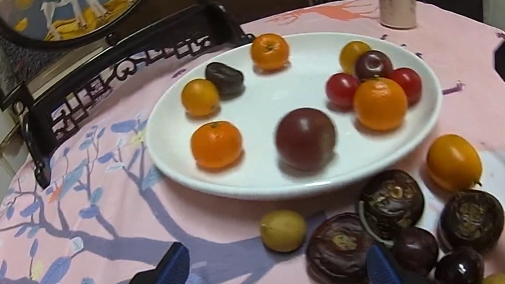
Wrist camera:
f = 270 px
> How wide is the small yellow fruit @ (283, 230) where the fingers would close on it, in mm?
25 mm
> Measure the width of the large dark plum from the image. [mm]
38 mm
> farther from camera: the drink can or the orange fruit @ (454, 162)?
the drink can
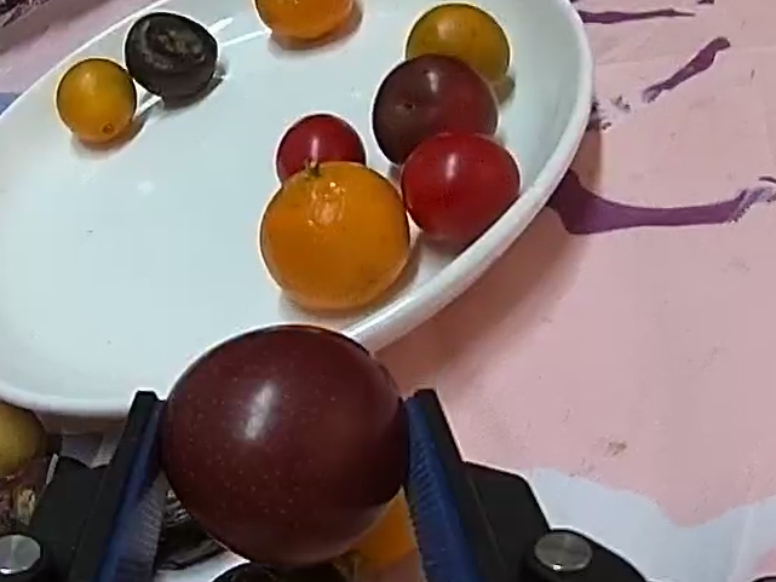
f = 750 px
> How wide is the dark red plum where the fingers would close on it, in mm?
37 mm
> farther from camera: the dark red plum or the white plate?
the white plate
